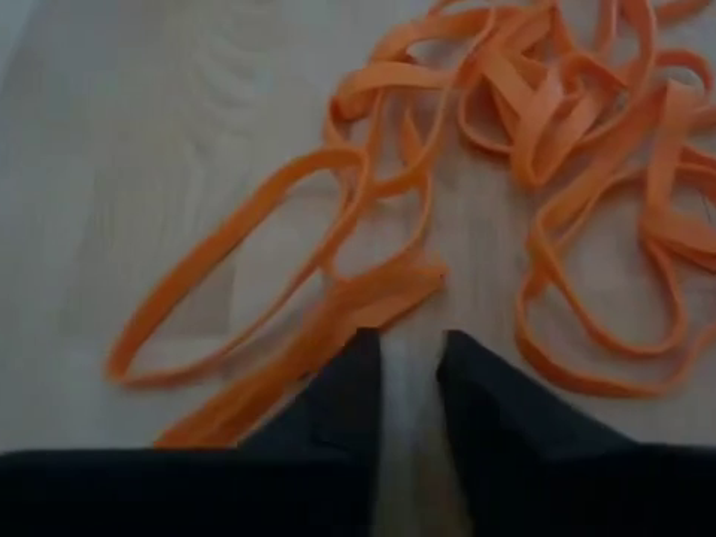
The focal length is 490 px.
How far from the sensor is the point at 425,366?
93 mm

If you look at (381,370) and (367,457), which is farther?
(381,370)

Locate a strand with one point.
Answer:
(372,305)

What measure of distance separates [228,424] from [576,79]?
0.341 feet

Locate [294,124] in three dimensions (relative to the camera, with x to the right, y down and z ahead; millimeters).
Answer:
(-15, -34, 115)

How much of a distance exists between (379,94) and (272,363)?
2.55 inches

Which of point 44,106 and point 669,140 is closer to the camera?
point 669,140

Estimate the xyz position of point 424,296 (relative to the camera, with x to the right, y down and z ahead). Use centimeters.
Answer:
(1.3, 0.5, 9.6)

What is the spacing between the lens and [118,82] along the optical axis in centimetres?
12.4

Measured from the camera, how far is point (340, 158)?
0.352 feet

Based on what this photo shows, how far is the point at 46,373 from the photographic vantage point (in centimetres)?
9.6

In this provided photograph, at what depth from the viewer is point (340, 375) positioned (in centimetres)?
8.1

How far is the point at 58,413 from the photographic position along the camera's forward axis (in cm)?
9.3

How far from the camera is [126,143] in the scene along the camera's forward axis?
0.382 ft

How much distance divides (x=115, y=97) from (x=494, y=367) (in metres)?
0.111

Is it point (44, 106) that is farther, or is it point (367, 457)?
point (44, 106)

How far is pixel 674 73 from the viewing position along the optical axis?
0.113m

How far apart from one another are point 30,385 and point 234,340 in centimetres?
4.2
